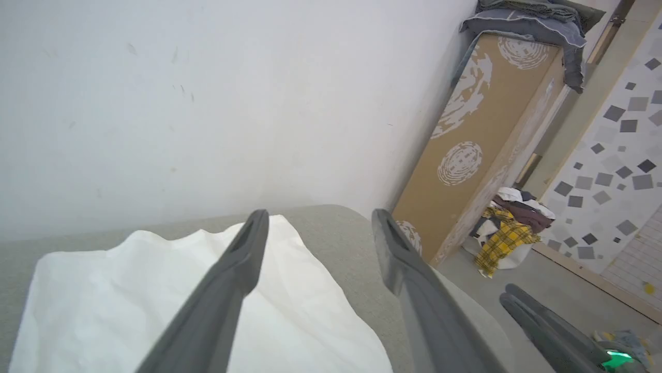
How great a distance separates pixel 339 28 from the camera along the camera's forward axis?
56.7 cm

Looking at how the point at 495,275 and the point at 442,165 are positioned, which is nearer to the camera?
the point at 442,165

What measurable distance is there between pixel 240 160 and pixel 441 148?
809mm

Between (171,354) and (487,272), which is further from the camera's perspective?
(487,272)

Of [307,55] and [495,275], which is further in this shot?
[495,275]

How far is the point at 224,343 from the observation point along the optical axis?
6.1 centimetres

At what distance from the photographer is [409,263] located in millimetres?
76

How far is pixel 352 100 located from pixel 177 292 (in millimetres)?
575

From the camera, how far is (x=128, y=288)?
0.28 m

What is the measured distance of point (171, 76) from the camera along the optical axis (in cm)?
43.7

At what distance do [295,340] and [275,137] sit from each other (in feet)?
1.44

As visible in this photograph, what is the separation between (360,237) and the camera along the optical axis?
1.887ft

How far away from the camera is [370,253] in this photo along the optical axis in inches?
20.65

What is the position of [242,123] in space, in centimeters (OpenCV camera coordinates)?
(-18.5, -12.0, 54.8)

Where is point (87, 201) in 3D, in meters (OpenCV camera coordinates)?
(-0.443, 0.041, 0.453)

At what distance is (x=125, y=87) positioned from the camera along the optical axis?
0.41 m

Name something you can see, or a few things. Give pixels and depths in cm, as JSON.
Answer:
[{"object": "tan cabinet", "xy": [481, 129], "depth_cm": 94.3}, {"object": "white cloth", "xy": [129, 295], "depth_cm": 27.1}]

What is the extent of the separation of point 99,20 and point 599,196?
8.331 feet
